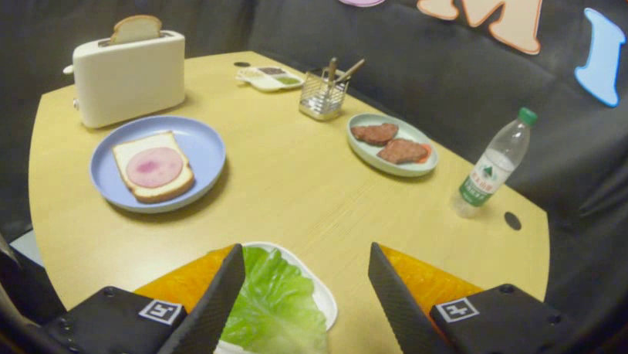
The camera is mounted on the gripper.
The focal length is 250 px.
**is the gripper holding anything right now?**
no, it's open and empty

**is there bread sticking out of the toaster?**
yes, there is

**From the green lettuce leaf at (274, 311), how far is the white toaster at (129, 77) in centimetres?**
around 45 centimeters

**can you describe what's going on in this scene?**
it's a light wooden table set up with food, including a slice of bread topped with a round pink slice of meat, some lettuce, and a plate of browned meat patties. there's also a white toaster, a wire holder with utensils, a small sauce tray and a plastic bottle with a green cap. an open gripper reaches in from the bottom, over the lettuce.

